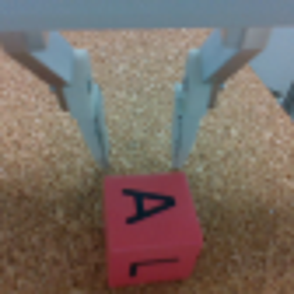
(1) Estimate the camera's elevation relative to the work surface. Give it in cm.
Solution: It's 15.5 cm up.
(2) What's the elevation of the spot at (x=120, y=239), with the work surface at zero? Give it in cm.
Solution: It's 3.4 cm up.
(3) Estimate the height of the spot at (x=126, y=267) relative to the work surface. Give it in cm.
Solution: Its height is 2.0 cm.
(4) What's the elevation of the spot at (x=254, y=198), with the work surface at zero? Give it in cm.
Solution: Its height is 0.0 cm.
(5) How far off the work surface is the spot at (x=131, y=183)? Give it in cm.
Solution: It's 3.4 cm up.
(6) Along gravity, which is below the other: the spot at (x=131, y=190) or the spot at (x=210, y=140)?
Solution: The spot at (x=210, y=140) is lower.
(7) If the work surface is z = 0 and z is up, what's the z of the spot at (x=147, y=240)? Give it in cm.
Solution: It's 3.3 cm up.
